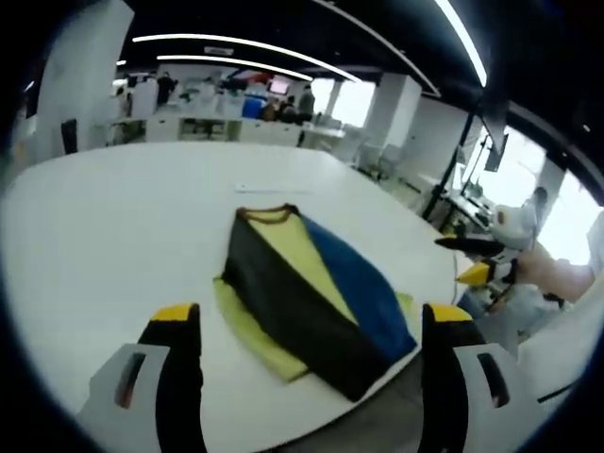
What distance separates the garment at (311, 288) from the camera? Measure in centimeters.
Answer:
31.8
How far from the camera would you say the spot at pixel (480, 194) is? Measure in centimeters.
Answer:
236.8
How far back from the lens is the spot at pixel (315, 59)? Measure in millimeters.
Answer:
4212
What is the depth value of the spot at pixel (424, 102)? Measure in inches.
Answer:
156.5
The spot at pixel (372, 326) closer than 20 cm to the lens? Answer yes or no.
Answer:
No
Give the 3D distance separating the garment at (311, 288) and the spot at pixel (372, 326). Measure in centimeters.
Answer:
12.1
